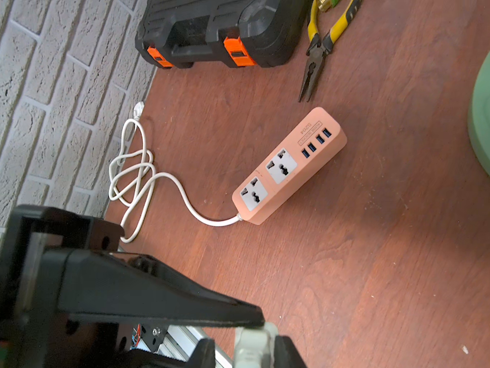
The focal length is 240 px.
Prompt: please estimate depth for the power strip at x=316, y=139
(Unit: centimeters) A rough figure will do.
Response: Around 29 centimeters.

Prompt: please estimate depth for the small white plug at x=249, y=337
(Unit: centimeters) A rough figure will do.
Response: Around 9 centimeters.

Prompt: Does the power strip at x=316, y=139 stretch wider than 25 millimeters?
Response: yes

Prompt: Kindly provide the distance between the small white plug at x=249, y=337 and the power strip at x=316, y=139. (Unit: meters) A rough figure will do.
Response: About 0.25 meters, straight-line.

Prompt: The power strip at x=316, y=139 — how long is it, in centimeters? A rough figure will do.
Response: It measures roughly 16 centimeters.

